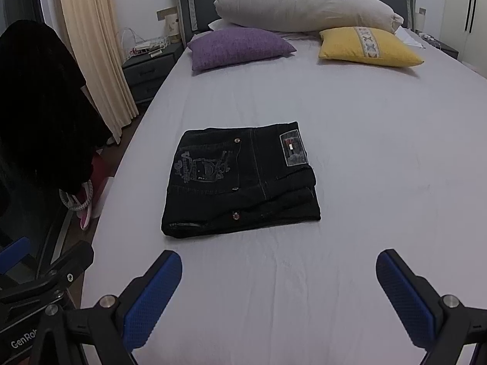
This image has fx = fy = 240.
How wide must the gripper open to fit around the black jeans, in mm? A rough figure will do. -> 263
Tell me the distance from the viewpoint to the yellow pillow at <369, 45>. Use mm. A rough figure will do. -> 843
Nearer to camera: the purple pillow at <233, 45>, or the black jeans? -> black jeans
